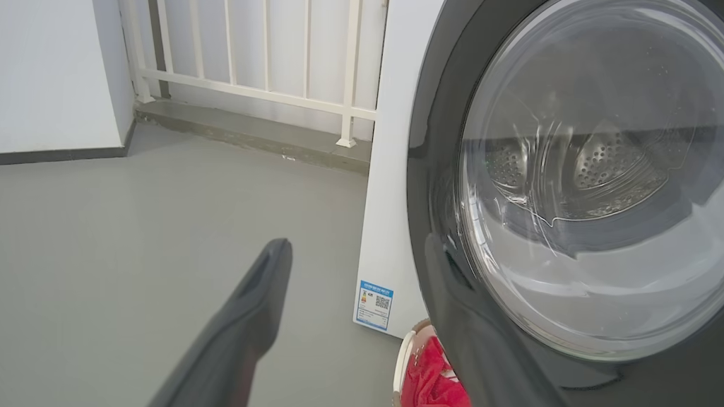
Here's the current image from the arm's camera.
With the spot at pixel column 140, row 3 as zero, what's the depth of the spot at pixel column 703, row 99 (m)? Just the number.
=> -1.019
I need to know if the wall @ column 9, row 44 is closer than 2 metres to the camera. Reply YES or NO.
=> YES
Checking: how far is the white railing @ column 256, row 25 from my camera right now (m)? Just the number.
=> 1.222
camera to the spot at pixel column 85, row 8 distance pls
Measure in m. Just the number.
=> 1.046
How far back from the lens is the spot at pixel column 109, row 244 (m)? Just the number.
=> 0.865
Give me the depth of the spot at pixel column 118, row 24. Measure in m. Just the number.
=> 1.308
